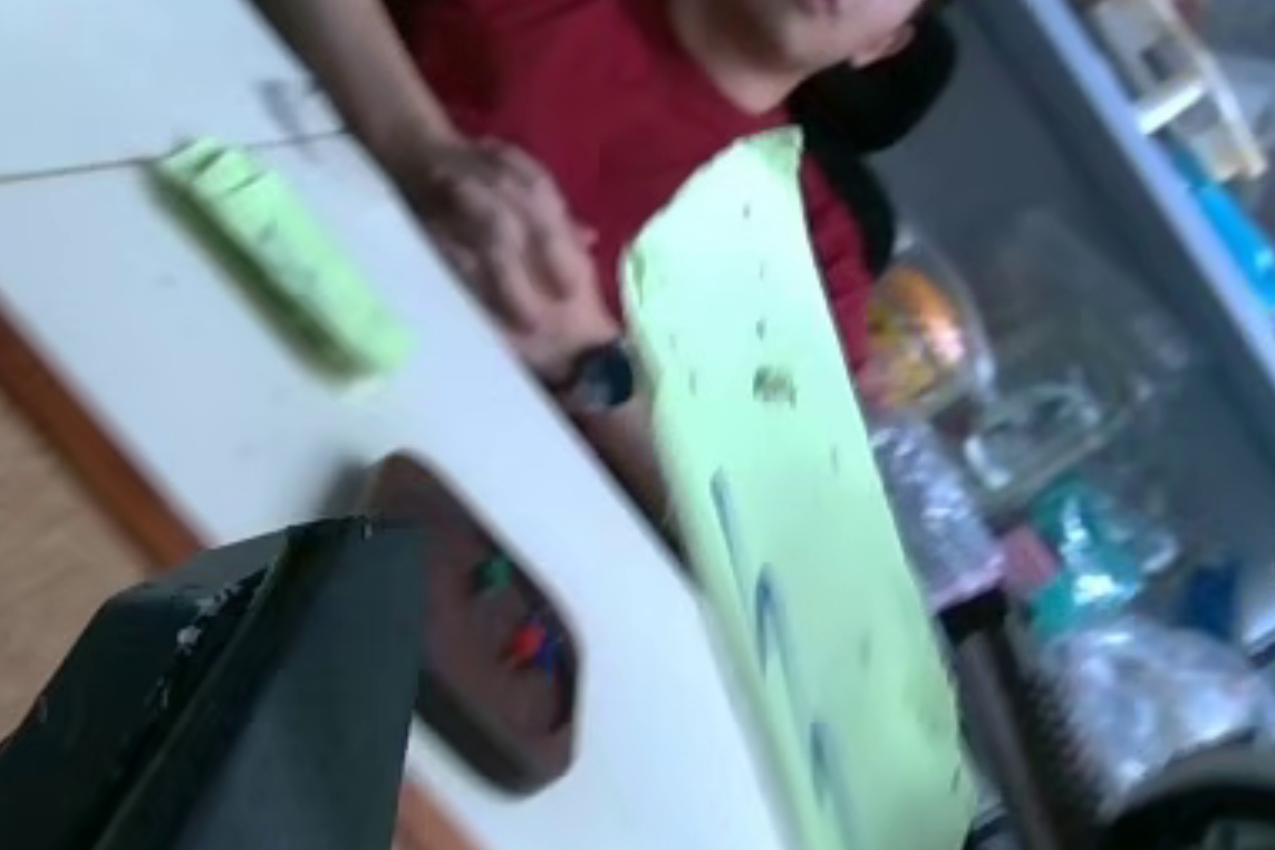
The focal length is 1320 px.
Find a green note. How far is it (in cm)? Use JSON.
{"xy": [249, 212], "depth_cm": 43.5}
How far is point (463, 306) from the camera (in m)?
0.637
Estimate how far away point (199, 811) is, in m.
0.060
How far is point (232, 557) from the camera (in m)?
0.083
